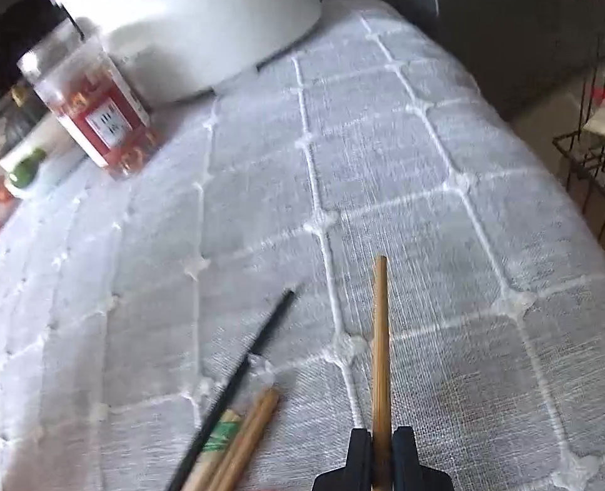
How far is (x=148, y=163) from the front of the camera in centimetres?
29.6

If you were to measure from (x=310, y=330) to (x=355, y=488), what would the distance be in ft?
0.286

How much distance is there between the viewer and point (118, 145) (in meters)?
0.274

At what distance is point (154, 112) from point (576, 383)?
0.381 metres

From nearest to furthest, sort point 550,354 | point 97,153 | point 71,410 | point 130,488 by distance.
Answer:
1. point 550,354
2. point 130,488
3. point 71,410
4. point 97,153

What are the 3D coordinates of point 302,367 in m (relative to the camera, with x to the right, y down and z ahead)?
(-0.001, 0.049, 0.150)

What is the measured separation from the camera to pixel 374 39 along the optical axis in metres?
0.298

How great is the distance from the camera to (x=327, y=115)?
0.244 meters

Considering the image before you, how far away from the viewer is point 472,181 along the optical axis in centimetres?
17.4

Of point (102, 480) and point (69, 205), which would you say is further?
point (69, 205)

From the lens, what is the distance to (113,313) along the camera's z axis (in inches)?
8.40

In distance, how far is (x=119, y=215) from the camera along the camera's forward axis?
0.883 feet

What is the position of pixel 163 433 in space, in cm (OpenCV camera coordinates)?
(-6.8, 8.1, 15.5)

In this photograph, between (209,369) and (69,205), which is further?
(69,205)

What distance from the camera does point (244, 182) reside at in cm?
23.1

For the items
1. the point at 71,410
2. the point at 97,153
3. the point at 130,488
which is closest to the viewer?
the point at 130,488

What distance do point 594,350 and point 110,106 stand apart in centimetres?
32.6

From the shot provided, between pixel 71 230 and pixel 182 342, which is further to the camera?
pixel 71 230

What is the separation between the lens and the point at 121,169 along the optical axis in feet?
0.963

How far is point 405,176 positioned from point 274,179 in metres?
0.075

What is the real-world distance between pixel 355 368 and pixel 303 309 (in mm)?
37

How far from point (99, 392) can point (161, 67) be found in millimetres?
250

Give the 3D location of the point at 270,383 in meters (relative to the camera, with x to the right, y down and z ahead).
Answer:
(-0.014, 0.055, 0.151)
